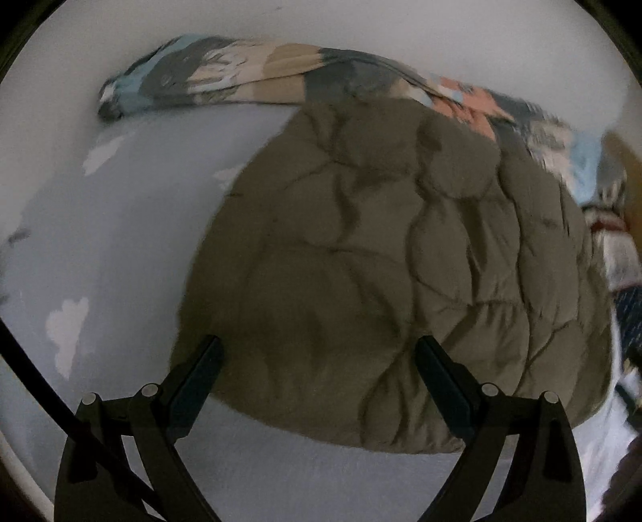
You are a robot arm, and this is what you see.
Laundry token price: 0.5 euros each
<question>I'd like the distance from the camera to the spot @ (249, 76). Measure in cm.</question>
<answer>about 39.6 centimetres</answer>
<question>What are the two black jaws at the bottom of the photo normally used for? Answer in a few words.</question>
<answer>Gripping and holding objects</answer>
<question>how much further back is the pale blue bed sheet @ (120, 241) compared to point (130, 365)
Measure in cm.</question>
<answer>about 6.6 centimetres</answer>
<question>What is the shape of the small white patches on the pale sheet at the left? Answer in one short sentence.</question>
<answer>They look like hearts.</answer>
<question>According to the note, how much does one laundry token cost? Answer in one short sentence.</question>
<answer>One laundry token costs 0.5 euros.</answer>
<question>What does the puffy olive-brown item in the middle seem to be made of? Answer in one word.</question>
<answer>Fabric</answer>
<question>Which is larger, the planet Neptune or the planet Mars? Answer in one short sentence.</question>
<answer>Neptune is larger than Mars.</answer>
